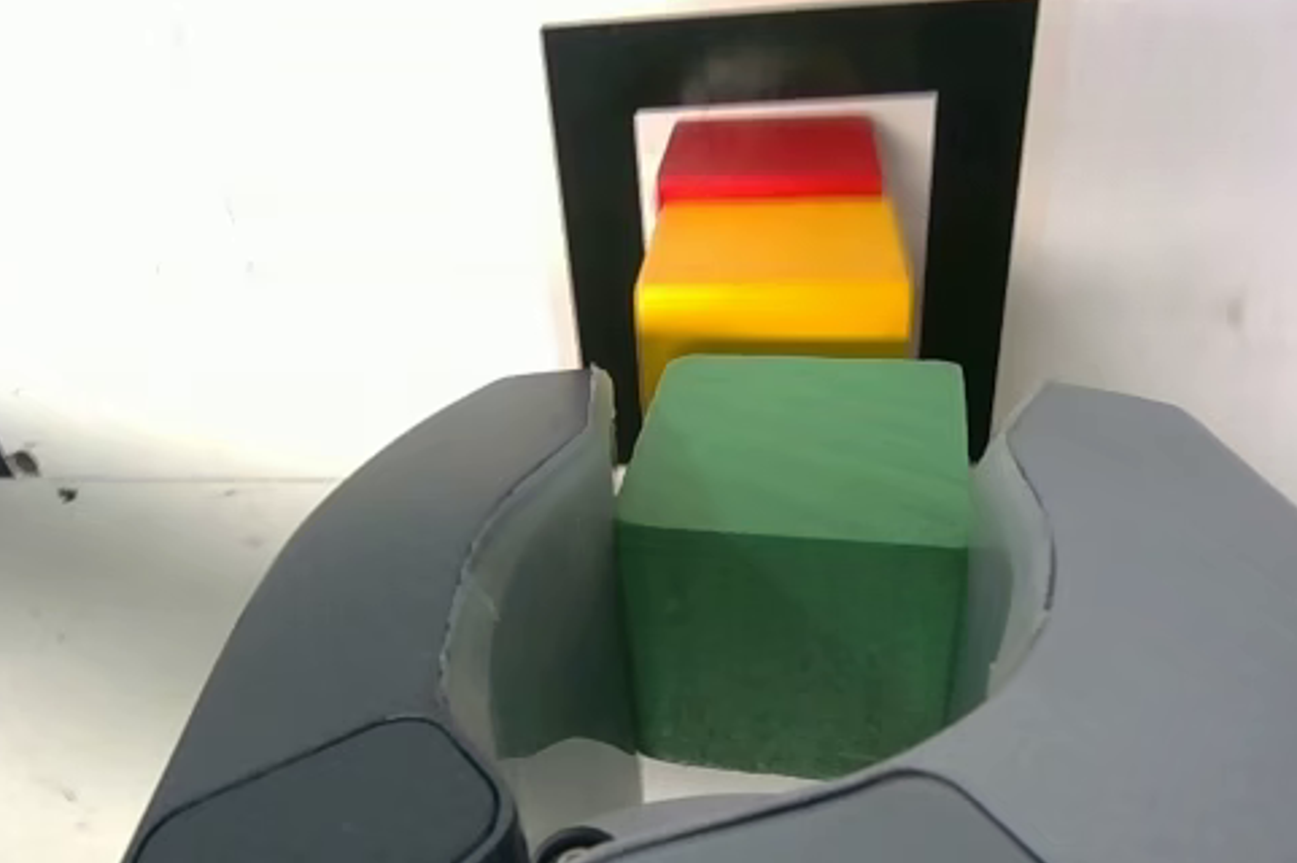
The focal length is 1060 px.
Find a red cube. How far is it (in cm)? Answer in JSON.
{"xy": [767, 155], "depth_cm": 19.8}
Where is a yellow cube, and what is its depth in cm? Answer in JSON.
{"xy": [772, 287], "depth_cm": 15.8}
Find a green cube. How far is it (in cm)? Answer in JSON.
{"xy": [794, 559], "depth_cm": 11.3}
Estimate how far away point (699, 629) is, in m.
0.12
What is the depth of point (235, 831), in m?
0.07
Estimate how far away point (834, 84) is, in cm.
21.2
